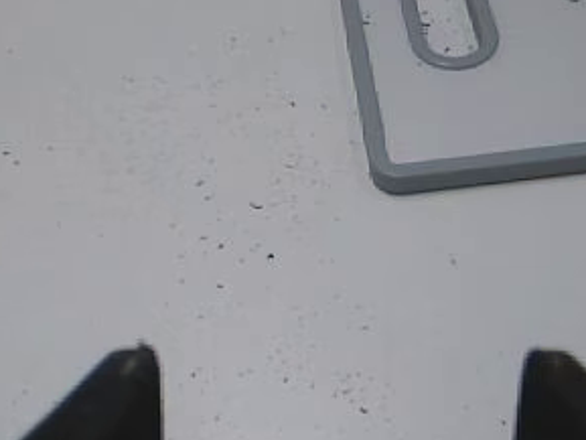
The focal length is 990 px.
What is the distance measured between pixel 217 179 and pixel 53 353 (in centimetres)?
9.7

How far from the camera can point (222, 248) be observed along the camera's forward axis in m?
0.40

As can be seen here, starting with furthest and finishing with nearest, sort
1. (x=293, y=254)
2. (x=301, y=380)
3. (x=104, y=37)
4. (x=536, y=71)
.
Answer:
(x=104, y=37) > (x=536, y=71) > (x=293, y=254) > (x=301, y=380)

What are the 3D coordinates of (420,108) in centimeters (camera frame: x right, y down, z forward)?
(5.5, -4.8, 42.4)

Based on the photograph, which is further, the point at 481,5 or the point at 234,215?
the point at 481,5

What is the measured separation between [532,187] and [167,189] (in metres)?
0.15

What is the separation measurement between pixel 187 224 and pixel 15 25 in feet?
0.50

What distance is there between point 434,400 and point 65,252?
15.7 centimetres

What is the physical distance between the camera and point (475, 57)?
0.44 metres

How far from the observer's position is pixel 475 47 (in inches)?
17.57

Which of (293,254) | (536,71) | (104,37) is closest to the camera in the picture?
(293,254)

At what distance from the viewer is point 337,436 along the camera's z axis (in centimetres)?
35.0

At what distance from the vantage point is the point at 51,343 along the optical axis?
379mm

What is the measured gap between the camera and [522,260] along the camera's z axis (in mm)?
384

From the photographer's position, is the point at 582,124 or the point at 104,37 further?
the point at 104,37

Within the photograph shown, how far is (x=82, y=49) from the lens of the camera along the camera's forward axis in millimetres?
468

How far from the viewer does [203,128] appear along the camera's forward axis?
434 millimetres

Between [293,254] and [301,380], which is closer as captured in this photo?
[301,380]

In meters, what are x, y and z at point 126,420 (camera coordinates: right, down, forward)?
(-0.017, 0.020, 0.102)

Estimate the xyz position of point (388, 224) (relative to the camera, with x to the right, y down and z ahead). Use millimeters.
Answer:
(38, 2, 399)

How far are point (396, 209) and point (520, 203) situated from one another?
50 millimetres

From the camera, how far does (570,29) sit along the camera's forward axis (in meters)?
0.44

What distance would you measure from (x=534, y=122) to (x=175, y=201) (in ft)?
0.50
